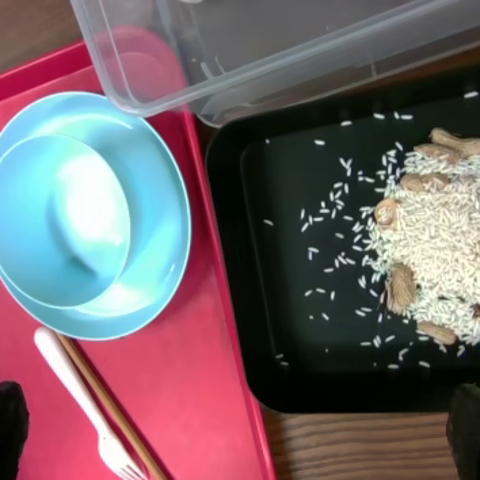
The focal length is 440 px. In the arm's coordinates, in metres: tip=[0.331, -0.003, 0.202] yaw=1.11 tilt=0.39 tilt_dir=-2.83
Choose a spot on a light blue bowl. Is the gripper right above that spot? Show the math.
Light blue bowl: pixel (56, 202)
Where the gripper would land: (326, 251)
Gap right in the picture: about -0.212 m
Gap up in the picture: about 0.029 m
Picture right, in the arm's axes = (cos(yaw), sin(yaw)) = (cos(1.11), sin(1.11)) = (0.445, 0.896)
Picture up, in the arm's axes = (-sin(yaw), cos(yaw)) = (-0.896, 0.445)
Move = gap right * picture right + gap up * picture up = -0.212 * (0.445, 0.896) + 0.029 * (-0.896, 0.445) = (-0.120, -0.177) m
New position = tip + move = (0.331, -0.003) + (-0.120, -0.177) = (0.211, -0.180) m
Distance to move = sqrt((-0.120)^2 + (-0.177)^2) = 0.214 m
Lined up (within 0.02 m)? 0.214 >= 0.02, so no
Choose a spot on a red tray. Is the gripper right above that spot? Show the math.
Red tray: pixel (170, 368)
Where the gripper would land: (326, 251)
Gap right in the picture: about -0.118 m
Gap up in the picture: about -0.100 m
Picture right, in the arm's axes = (cos(yaw), sin(yaw)) = (cos(1.11), sin(1.11)) = (0.445, 0.896)
Picture up, in the arm's axes = (-sin(yaw), cos(yaw)) = (-0.896, 0.445)
Move = gap right * picture right + gap up * picture up = -0.118 * (0.445, 0.896) + (-0.100) * (-0.896, 0.445) = (0.037, -0.150) m
New position = tip + move = (0.331, -0.003) + (0.037, -0.150) = (0.368, -0.153) m
Distance to move = sqrt(0.037^2 + (-0.150)^2) = 0.154 m
Lined up (within 0.02 m)? 0.154 >= 0.02, so no
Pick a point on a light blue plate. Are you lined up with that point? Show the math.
Light blue plate: pixel (76, 114)
Where the gripper would land: (326, 251)
Gap right in the picture: about -0.182 m
Gap up in the picture: about 0.095 m
Picture right, in the arm's axes = (cos(yaw), sin(yaw)) = (cos(1.11), sin(1.11)) = (0.445, 0.896)
Picture up, in the arm's axes = (-sin(yaw), cos(yaw)) = (-0.896, 0.445)
Move = gap right * picture right + gap up * picture up = -0.182 * (0.445, 0.896) + 0.095 * (-0.896, 0.445) = (-0.166, -0.121) m
New position = tip + move = (0.331, -0.003) + (-0.166, -0.121) = (0.165, -0.124) m
Distance to move = sqrt((-0.166)^2 + (-0.121)^2) = 0.205 m
Lined up (within 0.02 m)? 0.205 >= 0.02, so no
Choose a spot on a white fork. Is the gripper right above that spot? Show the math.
White fork: pixel (113, 453)
Where the gripper would land: (326, 251)
Gap right in the picture: about -0.170 m
Gap up in the picture: about -0.181 m
Picture right, in the arm's axes = (cos(yaw), sin(yaw)) = (cos(1.11), sin(1.11)) = (0.445, 0.896)
Picture up, in the arm's axes = (-sin(yaw), cos(yaw)) = (-0.896, 0.445)
Move = gap right * picture right + gap up * picture up = -0.170 * (0.445, 0.896) + (-0.181) * (-0.896, 0.445) = (0.087, -0.233) m
New position = tip + move = (0.331, -0.003) + (0.087, -0.233) = (0.418, -0.236) m
Distance to move = sqrt(0.087^2 + (-0.233)^2) = 0.249 m
Lined up (within 0.02 m)? 0.249 >= 0.02, so no
